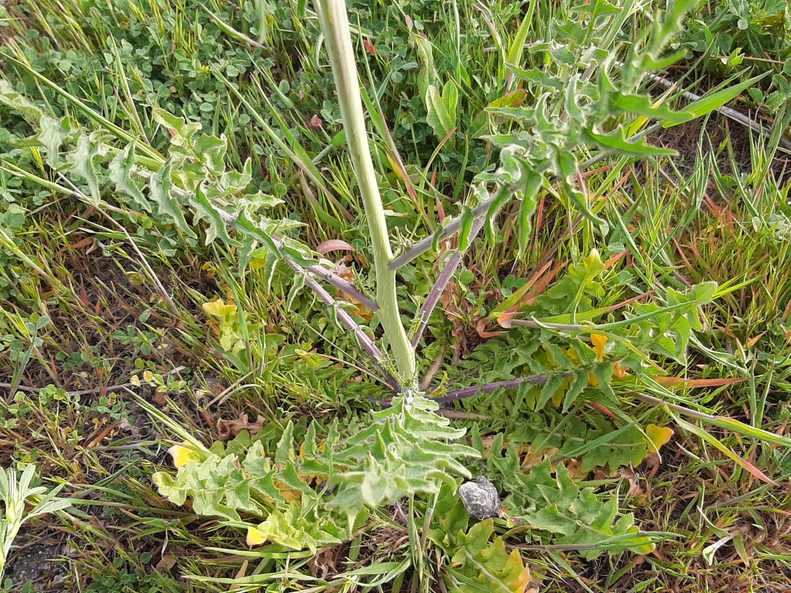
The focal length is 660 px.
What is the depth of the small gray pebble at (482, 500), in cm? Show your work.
Opposite edges: (477, 477), (497, 516)
Physical span ~ 2.9 cm
Apparent span = sqrt((497 - 477)**2 + (516 - 477)**2) = 44 px
Distance = focal length * physical span / apparent span = 660 * 2.9 / 44 = 43.5 cm
